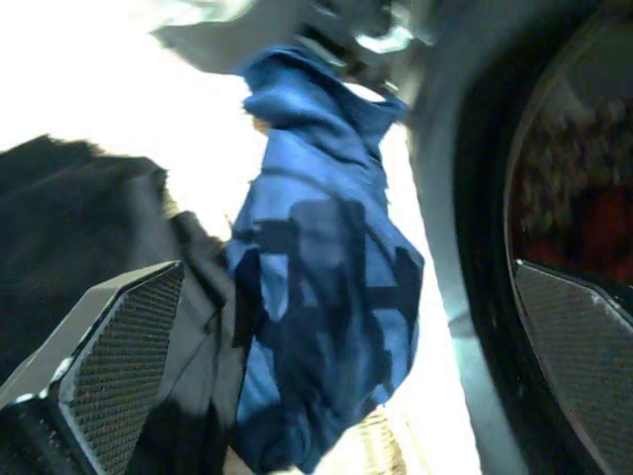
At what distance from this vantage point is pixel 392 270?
0.789 feet

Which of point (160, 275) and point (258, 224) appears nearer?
point (160, 275)

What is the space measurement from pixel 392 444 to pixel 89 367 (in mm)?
225

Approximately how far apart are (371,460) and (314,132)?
0.675 ft

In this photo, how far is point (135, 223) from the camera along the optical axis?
0.247m

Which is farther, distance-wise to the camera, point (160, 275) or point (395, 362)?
point (395, 362)

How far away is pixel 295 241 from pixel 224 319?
67mm

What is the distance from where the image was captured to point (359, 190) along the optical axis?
0.790 feet

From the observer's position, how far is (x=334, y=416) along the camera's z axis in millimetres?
220

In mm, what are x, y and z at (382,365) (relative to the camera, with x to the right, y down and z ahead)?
(40, 76, 230)

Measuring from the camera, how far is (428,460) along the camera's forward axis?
0.786 ft

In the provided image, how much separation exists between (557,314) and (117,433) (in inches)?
3.91

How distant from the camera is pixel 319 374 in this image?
0.219 metres

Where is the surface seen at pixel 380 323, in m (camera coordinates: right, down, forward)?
(0.039, 0.052, 0.234)

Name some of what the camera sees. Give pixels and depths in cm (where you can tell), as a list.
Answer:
- navy garment (327, 297): 22.4 cm
- orange-red garment (584, 223)

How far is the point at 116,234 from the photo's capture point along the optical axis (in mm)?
245

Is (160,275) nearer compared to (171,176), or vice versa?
(160,275)

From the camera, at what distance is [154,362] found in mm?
87
